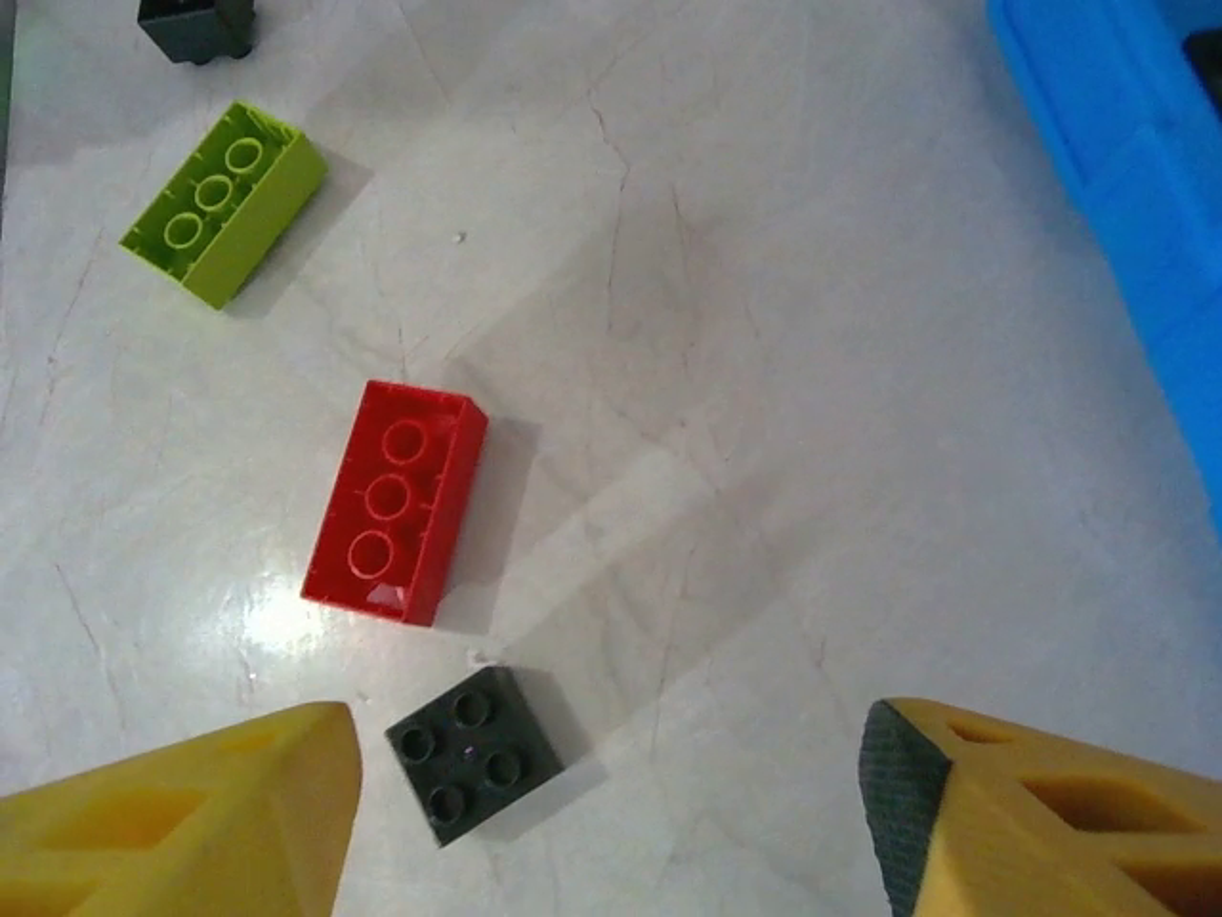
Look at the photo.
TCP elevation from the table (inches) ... 4.4
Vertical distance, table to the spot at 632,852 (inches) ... 0.0
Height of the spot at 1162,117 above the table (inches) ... 2.2
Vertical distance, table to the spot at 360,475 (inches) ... 0.8
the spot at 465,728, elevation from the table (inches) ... 0.9
